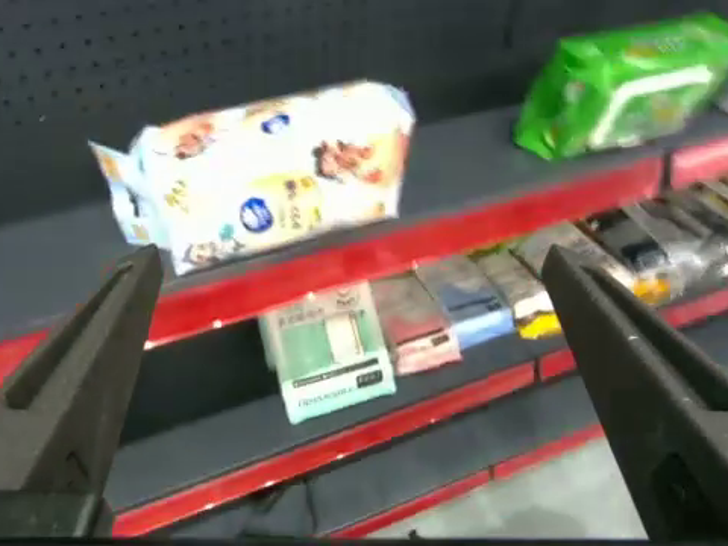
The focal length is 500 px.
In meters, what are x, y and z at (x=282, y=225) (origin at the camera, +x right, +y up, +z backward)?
(-0.066, 0.038, -0.400)

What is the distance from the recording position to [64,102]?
1.733 feet

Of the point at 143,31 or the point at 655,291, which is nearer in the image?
the point at 143,31

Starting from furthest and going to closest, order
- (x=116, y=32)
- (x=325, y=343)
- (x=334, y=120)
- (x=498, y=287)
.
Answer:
(x=498, y=287) > (x=325, y=343) > (x=116, y=32) > (x=334, y=120)

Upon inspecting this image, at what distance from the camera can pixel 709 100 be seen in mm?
637

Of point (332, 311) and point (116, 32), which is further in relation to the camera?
point (332, 311)

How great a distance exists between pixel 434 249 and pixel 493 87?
31.1 centimetres

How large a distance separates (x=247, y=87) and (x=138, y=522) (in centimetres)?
58.4

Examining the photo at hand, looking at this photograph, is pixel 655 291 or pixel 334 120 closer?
pixel 334 120

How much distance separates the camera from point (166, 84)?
56.7cm

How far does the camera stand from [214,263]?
39.8 cm

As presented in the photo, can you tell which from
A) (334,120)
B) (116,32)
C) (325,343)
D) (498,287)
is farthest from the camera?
(498,287)

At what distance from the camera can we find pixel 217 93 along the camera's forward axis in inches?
23.67

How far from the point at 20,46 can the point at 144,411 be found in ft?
1.638

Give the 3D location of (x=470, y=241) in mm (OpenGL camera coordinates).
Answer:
(102, 30, -493)

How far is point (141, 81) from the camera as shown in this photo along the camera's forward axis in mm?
553

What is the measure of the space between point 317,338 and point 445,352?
216mm

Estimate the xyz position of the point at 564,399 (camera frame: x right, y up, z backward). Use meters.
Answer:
(0.467, -0.297, -1.201)

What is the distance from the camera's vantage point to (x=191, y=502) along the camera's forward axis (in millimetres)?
652

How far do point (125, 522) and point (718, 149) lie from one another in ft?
2.769

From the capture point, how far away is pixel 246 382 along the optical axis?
75.9 centimetres

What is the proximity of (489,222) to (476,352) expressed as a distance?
0.410 meters

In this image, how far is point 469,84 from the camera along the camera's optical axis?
0.664m
